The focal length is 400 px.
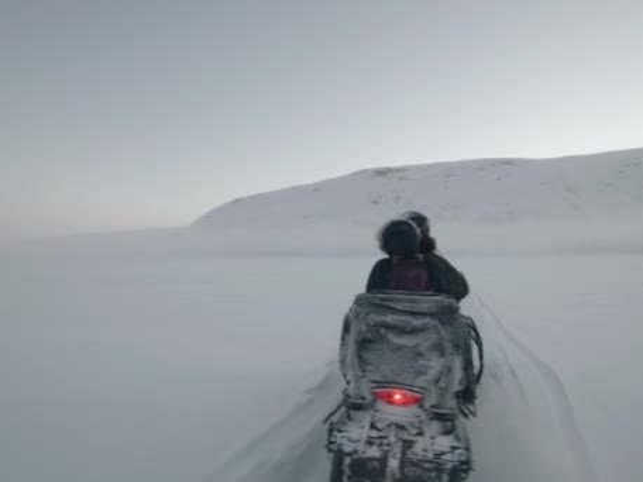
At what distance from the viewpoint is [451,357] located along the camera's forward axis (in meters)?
2.85

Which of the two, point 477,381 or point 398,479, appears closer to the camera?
point 398,479

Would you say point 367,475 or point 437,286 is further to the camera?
point 437,286

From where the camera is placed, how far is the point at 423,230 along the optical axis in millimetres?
5504

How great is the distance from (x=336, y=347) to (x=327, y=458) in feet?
12.4

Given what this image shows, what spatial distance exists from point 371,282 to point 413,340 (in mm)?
1334

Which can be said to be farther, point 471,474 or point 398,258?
point 398,258

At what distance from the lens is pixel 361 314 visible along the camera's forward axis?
123 inches

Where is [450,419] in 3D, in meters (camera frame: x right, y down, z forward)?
(0.87, 1.21, 2.68)

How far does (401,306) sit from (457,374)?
0.63 metres

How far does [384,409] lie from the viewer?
279cm

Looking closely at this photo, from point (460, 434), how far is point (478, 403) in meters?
2.14

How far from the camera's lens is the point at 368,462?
8.31 feet

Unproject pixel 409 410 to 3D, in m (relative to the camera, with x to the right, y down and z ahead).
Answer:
(0.61, 1.17, 2.74)

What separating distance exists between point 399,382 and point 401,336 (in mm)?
360

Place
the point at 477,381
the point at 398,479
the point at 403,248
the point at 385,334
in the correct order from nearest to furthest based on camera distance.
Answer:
the point at 398,479 → the point at 385,334 → the point at 403,248 → the point at 477,381

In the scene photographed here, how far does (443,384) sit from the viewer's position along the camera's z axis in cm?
276

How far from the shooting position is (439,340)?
291 cm

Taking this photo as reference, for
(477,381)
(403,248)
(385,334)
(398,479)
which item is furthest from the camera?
(477,381)

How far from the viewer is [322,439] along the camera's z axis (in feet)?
12.6

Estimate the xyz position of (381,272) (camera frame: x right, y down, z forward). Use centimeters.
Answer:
(63, 34, 419)

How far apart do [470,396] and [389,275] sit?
1442 millimetres

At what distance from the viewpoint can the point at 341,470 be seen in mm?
2763
